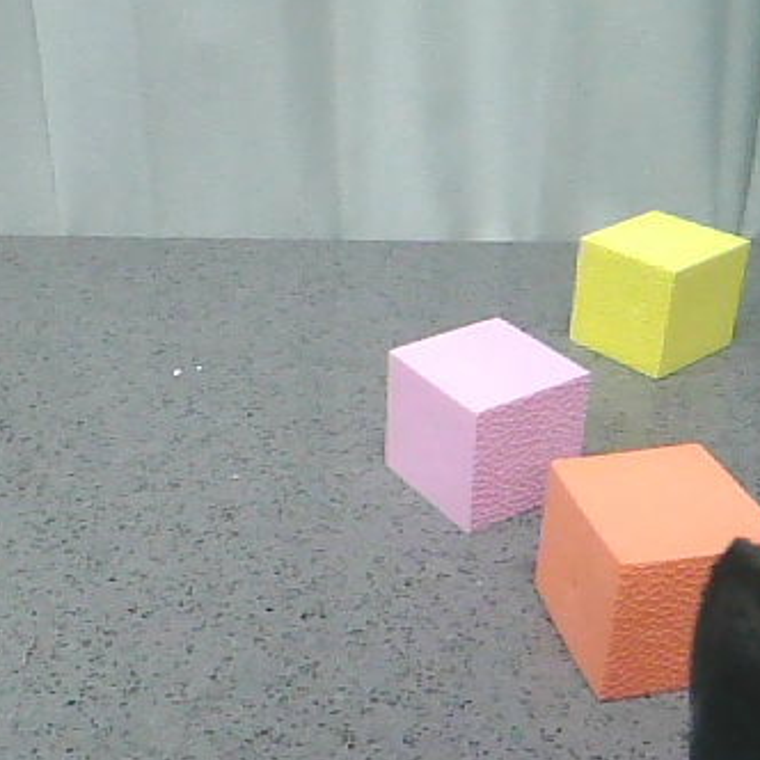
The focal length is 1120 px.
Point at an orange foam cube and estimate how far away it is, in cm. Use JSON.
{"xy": [635, 520], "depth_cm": 37.1}
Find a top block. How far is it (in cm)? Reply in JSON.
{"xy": [660, 278], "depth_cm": 54.9}
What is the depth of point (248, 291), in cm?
66.8
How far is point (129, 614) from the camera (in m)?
0.42
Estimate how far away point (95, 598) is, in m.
0.43
